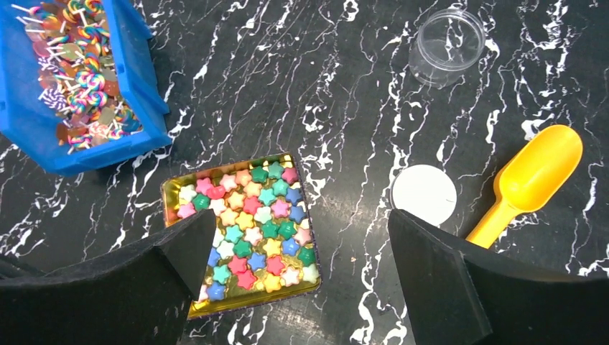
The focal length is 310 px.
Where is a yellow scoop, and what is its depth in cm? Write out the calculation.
Pixel: (538, 170)
Endpoints: (503, 168), (542, 206)
Size in pixels = √((542 − 503)² + (206 − 168)²) = 54 px
True size ≈ 6.2 cm
Depth = focal length × true size / size in pixels = 310 × 6.2 / 54 = 35.6 cm
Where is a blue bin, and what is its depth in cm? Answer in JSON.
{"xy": [28, 120], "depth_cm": 37.4}
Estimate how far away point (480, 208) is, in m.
0.41
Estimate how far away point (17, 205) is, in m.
0.44
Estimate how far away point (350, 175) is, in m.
0.43
